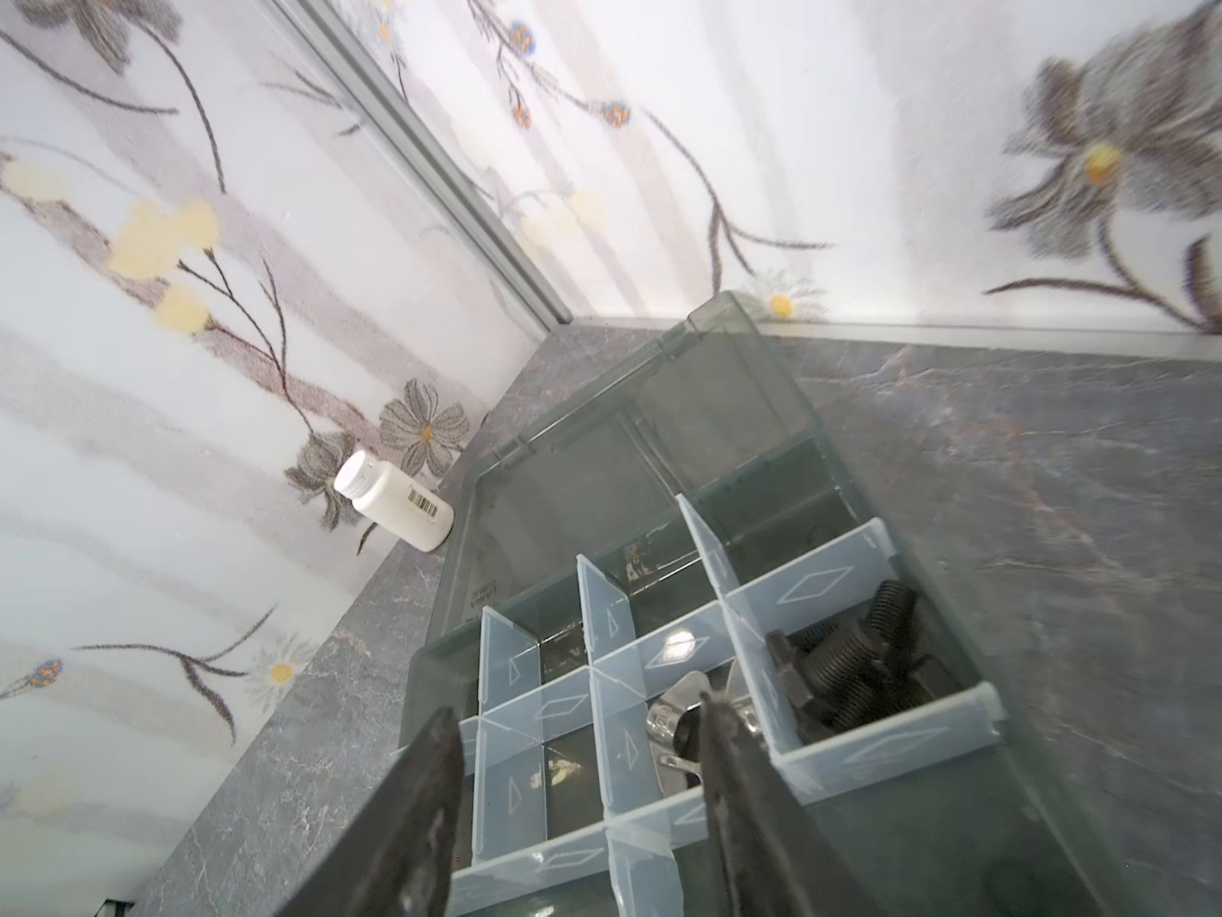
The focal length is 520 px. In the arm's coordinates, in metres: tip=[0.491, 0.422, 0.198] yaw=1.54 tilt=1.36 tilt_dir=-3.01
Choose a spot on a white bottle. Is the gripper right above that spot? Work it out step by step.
White bottle: at (393, 501)
Spot straight below the gripper: (864, 900)
Gap right in the picture ≈ -0.281 m
Gap up in the picture ≈ 0.281 m
Picture right, in the arm's axes = (cos(yaw), sin(yaw)) = (cos(1.54), sin(1.54)) = (0.031, 1.000)
Picture up, in the arm's axes = (-sin(yaw), cos(yaw)) = (-1.000, 0.031)
Move = gap right × picture right + gap up × picture up = -0.281 × (0.031, 1.000) + 0.281 × (-1.000, 0.031) = (-0.290, -0.272) m
Goal = tip + move = (0.491, 0.422) + (-0.290, -0.272) = (0.201, 0.150) m
Distance to move = √((-0.290)² + (-0.272)²) = 0.398 m
Lined up (within 0.02 m)? 0.398 ≥ 0.02, so no
